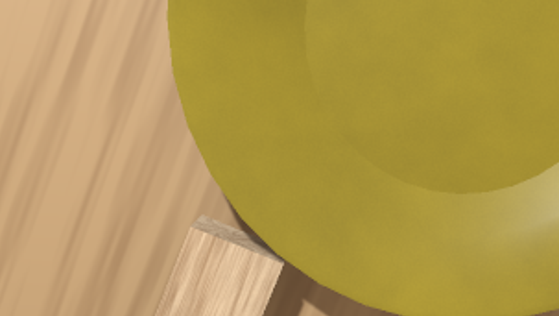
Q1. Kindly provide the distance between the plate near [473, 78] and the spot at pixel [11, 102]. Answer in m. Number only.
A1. 0.174

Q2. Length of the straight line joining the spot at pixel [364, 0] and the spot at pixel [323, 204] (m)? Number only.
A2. 0.076

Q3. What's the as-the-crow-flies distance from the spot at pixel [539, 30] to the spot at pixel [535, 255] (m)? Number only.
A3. 0.085

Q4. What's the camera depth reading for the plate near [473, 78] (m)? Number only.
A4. 0.273

